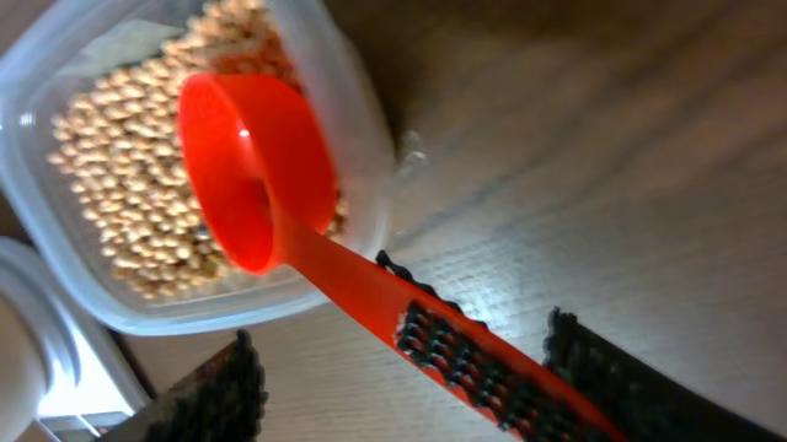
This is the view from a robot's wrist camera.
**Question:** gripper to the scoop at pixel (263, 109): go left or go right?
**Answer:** Left

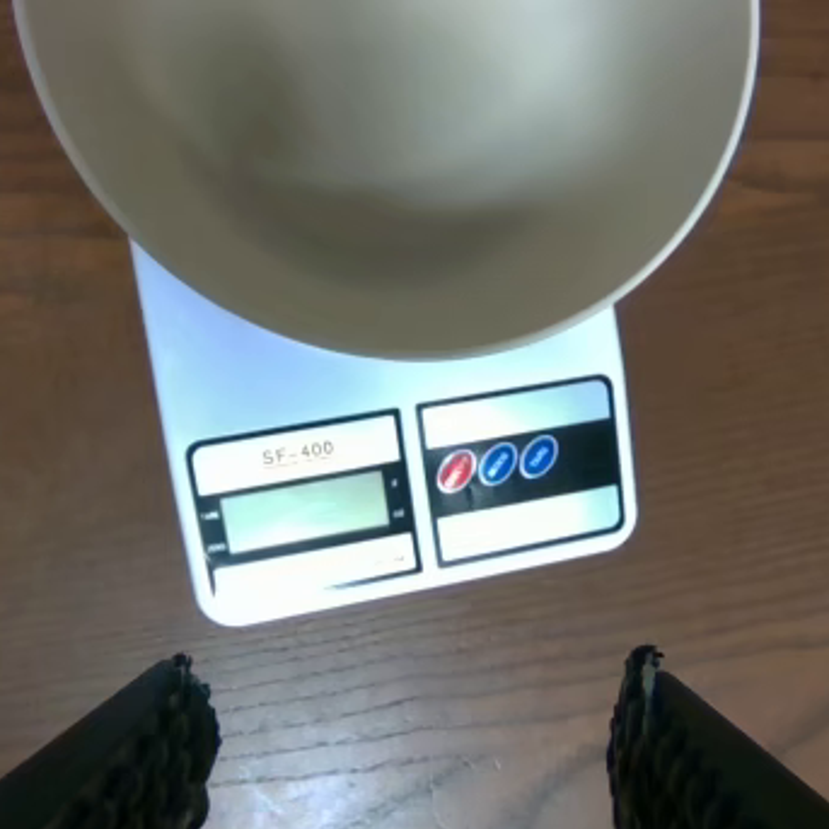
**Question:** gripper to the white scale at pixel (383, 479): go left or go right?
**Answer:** Left

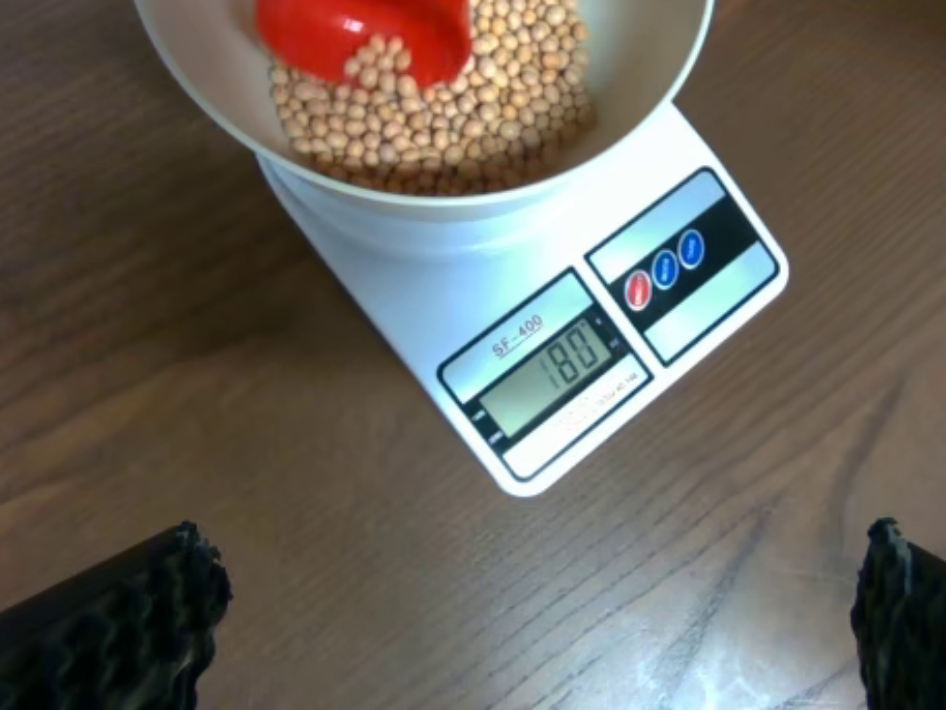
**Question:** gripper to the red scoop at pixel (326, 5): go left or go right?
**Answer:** Left

